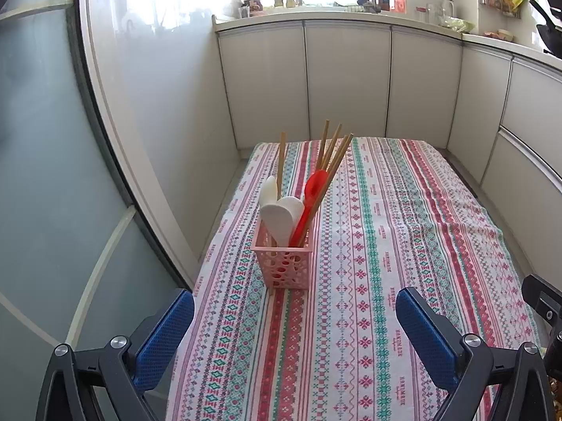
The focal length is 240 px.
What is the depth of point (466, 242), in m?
0.398
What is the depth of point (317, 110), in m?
1.120
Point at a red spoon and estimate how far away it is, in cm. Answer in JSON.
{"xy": [319, 177], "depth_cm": 28.8}
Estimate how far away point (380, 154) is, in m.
0.664
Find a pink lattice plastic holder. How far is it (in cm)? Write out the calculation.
Pixel: (284, 267)
Opposite edges: (255, 254), (312, 259)
Size in pixels = sqrt((312 - 255)^2 + (259 - 254)^2) = 57 px
True size ≈ 7.3 cm
Distance = focal length * true size / size in pixels = 240 * 7.3 / 57 = 30.7 cm
